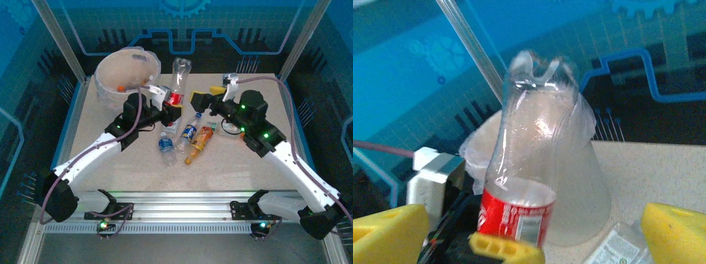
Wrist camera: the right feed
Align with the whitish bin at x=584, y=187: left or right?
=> Right
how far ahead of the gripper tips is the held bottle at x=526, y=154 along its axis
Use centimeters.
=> 7.6 centimeters
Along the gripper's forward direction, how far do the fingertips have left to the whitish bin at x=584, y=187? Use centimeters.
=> 26.9 centimeters
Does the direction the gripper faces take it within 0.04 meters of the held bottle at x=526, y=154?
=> Yes
